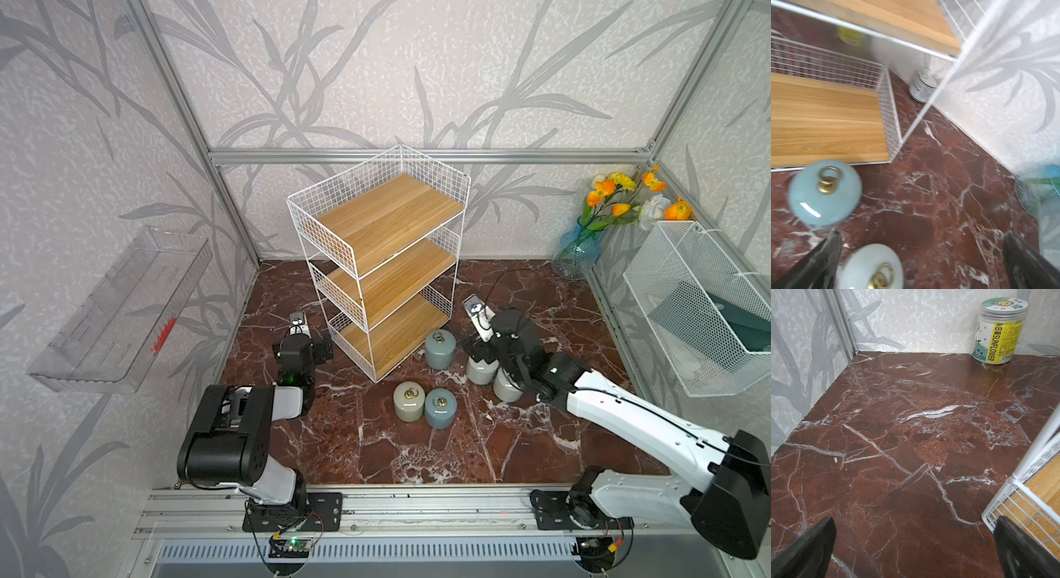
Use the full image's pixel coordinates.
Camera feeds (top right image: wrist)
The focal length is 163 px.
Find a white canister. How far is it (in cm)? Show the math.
Pixel: (870, 265)
Opposite edges: (843, 266), (902, 266)
Apparent size = 902 − 843 = 59 px
Physical size ≈ 7.1 cm
Distance = focal length × physical size / apparent size = 163 × 7.1 / 59 = 19.6 cm
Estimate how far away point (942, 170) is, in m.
0.42
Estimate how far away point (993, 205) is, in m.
0.45
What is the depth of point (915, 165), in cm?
39.3
